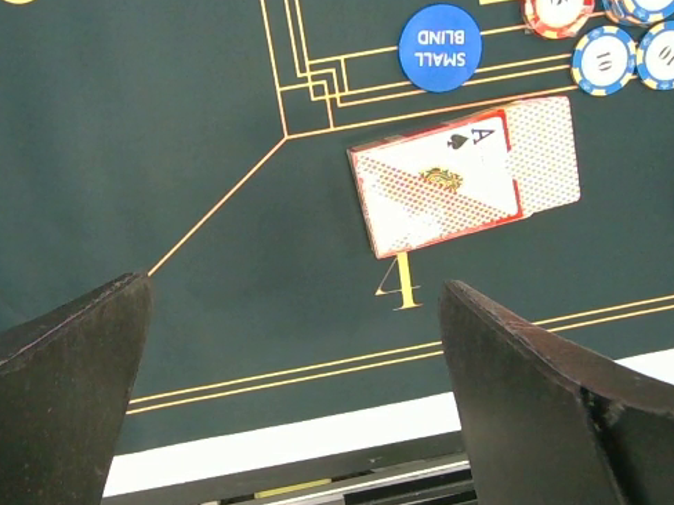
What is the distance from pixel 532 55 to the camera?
0.319 metres

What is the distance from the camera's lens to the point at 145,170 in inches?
12.23

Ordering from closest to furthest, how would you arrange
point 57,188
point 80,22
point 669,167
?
1. point 80,22
2. point 57,188
3. point 669,167

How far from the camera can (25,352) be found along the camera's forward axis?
0.290 feet

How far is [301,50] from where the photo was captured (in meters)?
0.302

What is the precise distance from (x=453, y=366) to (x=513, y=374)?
0.041 meters

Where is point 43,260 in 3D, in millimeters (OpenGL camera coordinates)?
(-177, -5, -319)

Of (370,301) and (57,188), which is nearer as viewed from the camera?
(57,188)

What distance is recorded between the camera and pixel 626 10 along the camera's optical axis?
306 mm

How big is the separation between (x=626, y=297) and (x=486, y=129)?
0.538 ft

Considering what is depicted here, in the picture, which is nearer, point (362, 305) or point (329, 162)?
point (329, 162)

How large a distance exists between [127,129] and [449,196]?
0.621 feet

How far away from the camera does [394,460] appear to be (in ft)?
1.319

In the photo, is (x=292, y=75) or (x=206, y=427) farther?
(x=206, y=427)

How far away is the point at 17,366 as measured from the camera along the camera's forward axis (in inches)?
3.30

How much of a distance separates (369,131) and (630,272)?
202 mm

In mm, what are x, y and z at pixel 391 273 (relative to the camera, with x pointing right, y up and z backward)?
(34, -13, -349)

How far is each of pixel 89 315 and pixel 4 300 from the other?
262 mm

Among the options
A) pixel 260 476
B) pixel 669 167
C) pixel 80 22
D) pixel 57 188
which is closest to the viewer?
pixel 80 22

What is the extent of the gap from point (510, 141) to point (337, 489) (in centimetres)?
27.4

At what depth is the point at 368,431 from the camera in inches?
15.09

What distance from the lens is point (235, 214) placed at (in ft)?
1.067

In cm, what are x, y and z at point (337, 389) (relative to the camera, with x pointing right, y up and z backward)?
(0.0, -9.2, -37.0)
